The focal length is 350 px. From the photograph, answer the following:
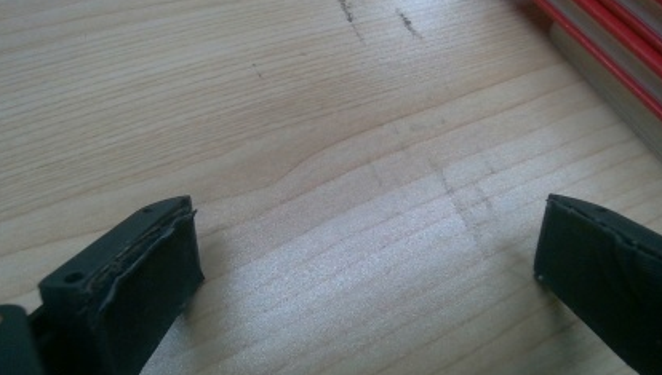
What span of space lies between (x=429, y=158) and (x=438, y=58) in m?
0.045

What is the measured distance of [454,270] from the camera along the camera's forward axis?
0.097m

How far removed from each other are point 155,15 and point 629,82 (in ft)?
0.573

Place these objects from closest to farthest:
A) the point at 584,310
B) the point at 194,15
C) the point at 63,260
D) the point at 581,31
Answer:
the point at 584,310 → the point at 63,260 → the point at 581,31 → the point at 194,15

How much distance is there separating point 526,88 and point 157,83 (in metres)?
0.135

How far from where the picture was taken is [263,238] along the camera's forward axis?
0.101 metres

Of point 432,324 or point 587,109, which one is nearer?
point 432,324

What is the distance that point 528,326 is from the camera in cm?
9.1

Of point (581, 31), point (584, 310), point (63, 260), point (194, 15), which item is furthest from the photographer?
point (194, 15)

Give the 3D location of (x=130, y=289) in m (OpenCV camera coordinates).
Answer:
(-0.036, 0.018, 0.061)

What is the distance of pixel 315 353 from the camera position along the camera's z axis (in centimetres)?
8.8

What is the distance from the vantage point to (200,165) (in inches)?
4.39

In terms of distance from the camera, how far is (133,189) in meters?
0.108

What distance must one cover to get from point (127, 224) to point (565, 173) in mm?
123

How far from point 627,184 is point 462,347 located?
75 mm

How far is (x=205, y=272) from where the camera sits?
0.097 m

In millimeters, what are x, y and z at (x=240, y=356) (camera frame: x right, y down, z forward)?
(-23, 43, 87)

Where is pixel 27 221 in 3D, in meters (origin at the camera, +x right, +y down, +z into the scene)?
(-0.092, 0.010, 0.103)

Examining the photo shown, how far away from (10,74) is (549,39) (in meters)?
0.207

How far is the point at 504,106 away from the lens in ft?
0.400

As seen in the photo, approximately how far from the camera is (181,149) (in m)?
0.114

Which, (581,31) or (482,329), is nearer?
(482,329)

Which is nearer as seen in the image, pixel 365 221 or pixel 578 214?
pixel 578 214
